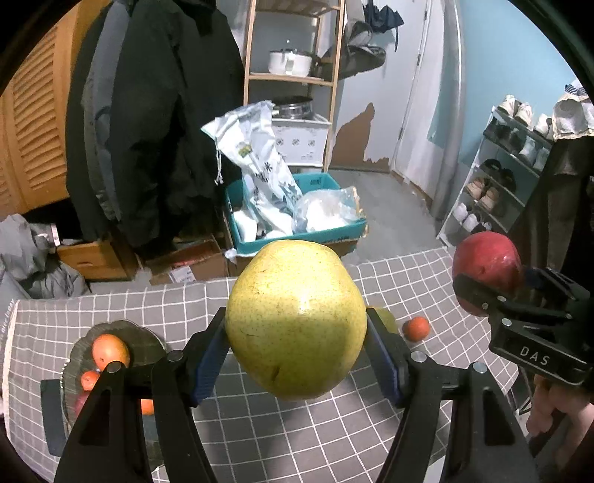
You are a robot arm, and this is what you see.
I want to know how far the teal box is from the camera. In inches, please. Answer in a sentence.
The camera is 22.8 in from the teal box.

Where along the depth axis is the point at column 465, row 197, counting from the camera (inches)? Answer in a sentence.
I'd say 38.1 in.

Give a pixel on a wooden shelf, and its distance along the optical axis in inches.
column 293, row 77, 22.2 in

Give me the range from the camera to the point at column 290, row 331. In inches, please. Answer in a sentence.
I'd say 3.2 in.

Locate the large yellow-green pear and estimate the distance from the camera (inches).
column 294, row 316, 3.2 in

